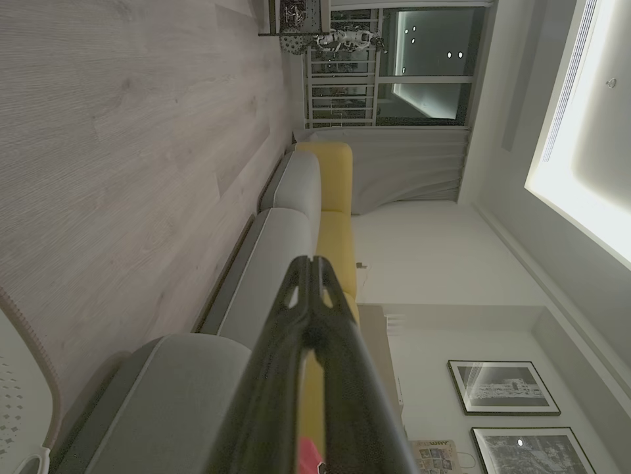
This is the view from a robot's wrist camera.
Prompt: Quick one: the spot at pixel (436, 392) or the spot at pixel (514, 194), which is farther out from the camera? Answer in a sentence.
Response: Of the spot at pixel (514, 194) and the spot at pixel (436, 392), the more distant from the viewpoint is the spot at pixel (514, 194).

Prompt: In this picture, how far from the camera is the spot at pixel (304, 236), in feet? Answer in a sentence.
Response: The distance between the lens and the spot at pixel (304, 236) is 5.6 feet.

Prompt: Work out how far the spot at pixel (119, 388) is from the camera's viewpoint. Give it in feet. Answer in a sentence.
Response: The spot at pixel (119, 388) appears at a camera distance of 2.0 feet.

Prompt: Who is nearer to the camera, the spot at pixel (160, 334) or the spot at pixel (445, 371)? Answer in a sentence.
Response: Comparing the spot at pixel (160, 334) and the spot at pixel (445, 371), the smaller distance from the camera belongs to the spot at pixel (160, 334).

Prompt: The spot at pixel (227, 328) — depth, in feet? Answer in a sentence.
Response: Looking through the camera, the spot at pixel (227, 328) is about 3.5 feet away.

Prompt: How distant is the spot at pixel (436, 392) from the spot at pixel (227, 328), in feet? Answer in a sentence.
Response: A string stretched from the spot at pixel (227, 328) to the spot at pixel (436, 392) would measure 5.7 feet.

